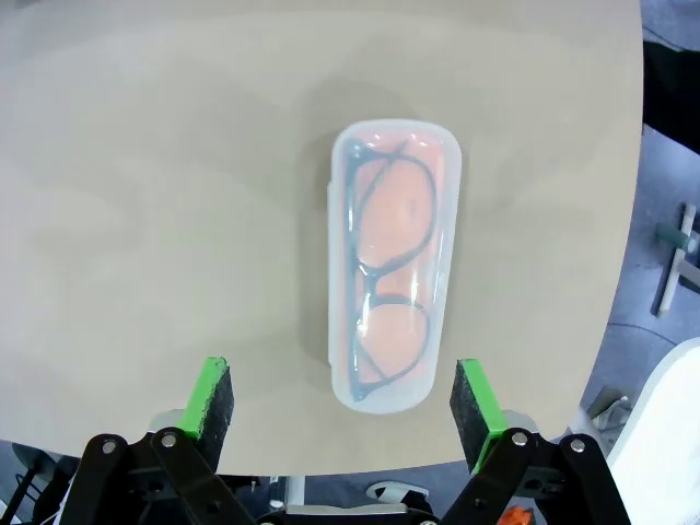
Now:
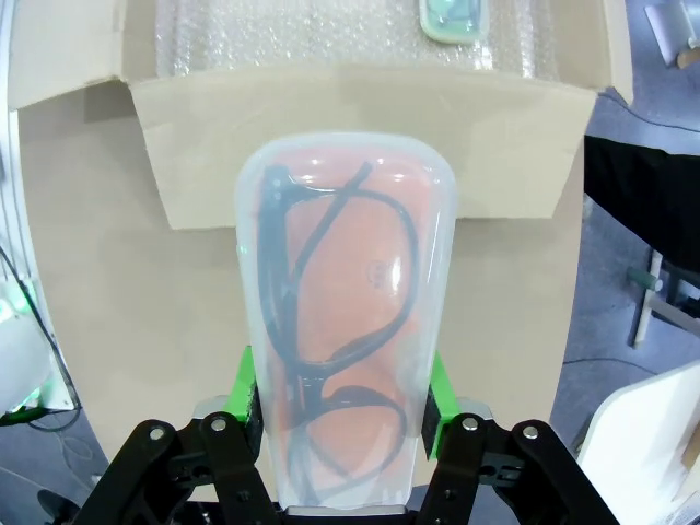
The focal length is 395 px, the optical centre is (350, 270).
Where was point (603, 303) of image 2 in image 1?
[628, 260]
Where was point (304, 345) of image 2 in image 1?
moved
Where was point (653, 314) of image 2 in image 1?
[681, 280]
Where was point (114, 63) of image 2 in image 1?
out of view
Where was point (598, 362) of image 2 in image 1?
[618, 329]
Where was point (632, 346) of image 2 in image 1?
[656, 314]
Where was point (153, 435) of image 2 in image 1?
on the gripper
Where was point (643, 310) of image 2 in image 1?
[671, 273]
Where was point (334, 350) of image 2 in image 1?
moved
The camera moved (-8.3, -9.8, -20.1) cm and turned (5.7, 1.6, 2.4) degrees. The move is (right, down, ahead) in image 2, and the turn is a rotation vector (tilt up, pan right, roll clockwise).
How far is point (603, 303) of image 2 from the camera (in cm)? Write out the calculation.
Same point in image 1: (628, 260)
Lens distortion: too large to triangulate
Depth ≈ 141.5 cm
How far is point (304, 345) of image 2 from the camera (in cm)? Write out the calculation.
Same point in image 1: it moved, so can't triangulate
Depth ≈ 11.2 cm
